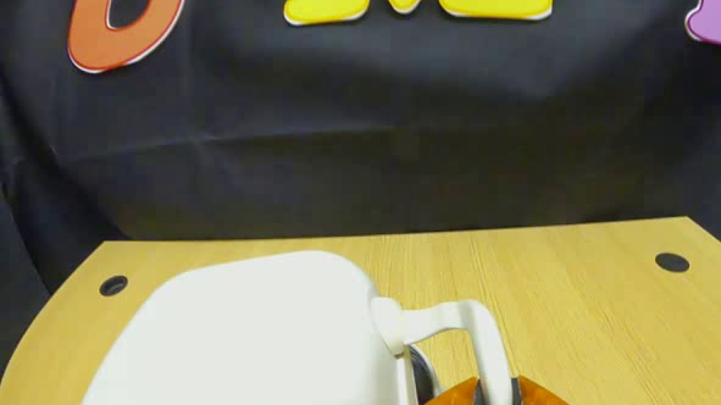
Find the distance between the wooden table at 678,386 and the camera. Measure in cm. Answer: 22.6 centimeters
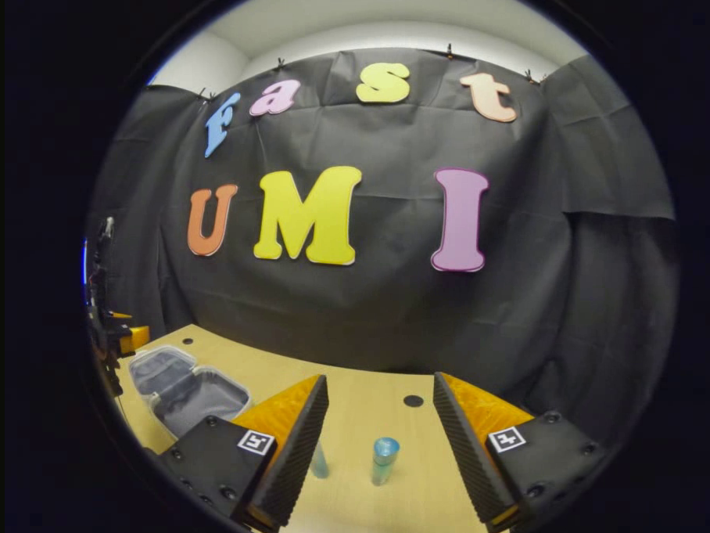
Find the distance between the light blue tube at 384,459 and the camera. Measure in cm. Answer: 26.2 centimeters
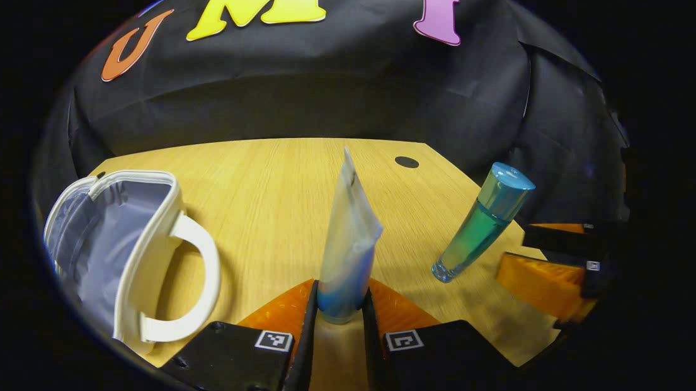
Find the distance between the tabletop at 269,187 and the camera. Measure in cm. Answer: 28.1 centimeters
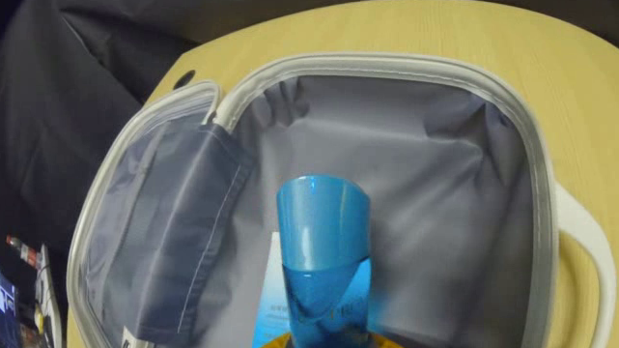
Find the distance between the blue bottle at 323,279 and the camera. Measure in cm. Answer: 11.3 centimeters
